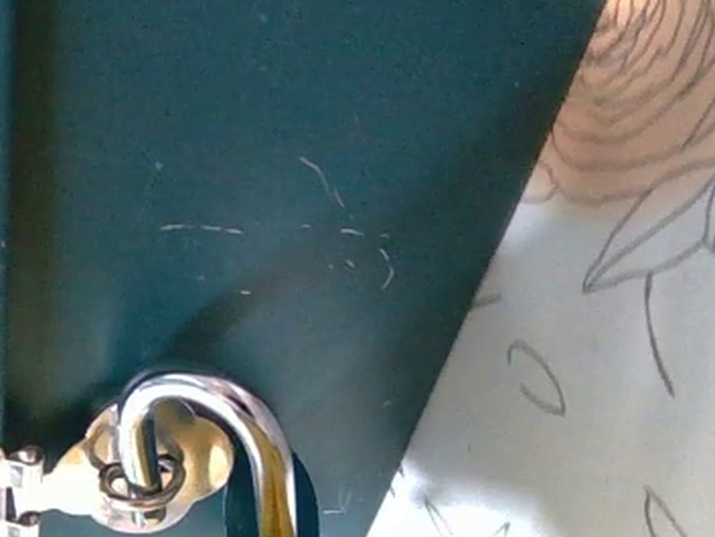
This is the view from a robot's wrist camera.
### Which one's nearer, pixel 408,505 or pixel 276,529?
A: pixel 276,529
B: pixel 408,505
A

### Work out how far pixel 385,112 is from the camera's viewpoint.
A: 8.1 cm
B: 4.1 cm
A

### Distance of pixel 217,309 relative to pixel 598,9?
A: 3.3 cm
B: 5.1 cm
B

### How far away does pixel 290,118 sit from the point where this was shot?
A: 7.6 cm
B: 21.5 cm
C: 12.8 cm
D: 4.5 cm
A

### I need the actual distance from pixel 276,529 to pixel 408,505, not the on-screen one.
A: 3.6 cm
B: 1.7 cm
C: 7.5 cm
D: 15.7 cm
A

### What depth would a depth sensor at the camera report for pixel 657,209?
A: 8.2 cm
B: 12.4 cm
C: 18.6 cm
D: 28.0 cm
A

